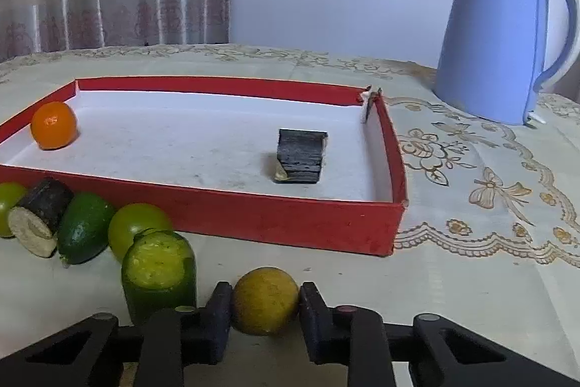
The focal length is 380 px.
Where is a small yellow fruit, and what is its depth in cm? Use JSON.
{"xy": [265, 301], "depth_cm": 12.9}
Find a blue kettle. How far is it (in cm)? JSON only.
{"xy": [506, 33], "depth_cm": 35.9}
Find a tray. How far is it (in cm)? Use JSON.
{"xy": [188, 214], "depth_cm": 19.9}
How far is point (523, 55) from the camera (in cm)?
36.1
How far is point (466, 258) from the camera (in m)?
0.200
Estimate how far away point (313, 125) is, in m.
0.332
